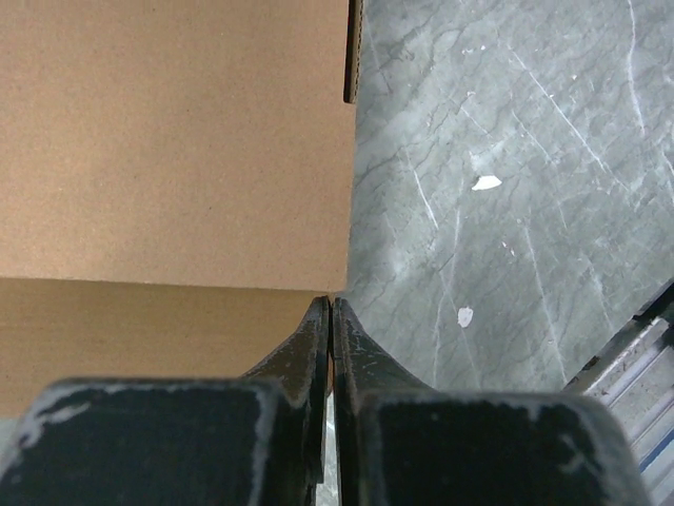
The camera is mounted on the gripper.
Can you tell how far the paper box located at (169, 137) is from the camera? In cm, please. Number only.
13.2
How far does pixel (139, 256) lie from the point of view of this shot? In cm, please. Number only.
13.1
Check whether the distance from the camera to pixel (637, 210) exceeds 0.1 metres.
yes
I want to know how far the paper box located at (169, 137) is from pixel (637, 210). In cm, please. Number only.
25.1
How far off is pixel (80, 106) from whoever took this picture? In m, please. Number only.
0.128
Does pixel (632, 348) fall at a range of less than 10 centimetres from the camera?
no
